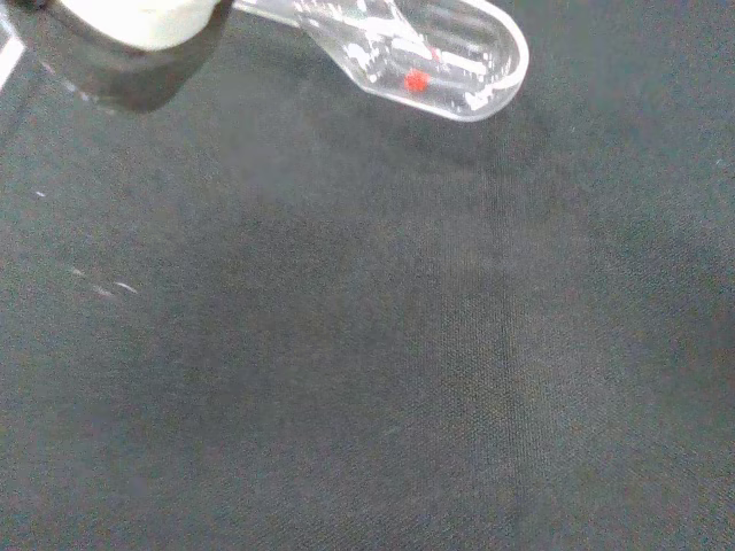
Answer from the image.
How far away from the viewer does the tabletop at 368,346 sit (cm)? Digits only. 18.6
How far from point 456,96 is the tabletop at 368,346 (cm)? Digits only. 9.2
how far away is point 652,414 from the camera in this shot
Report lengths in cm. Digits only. 17.9
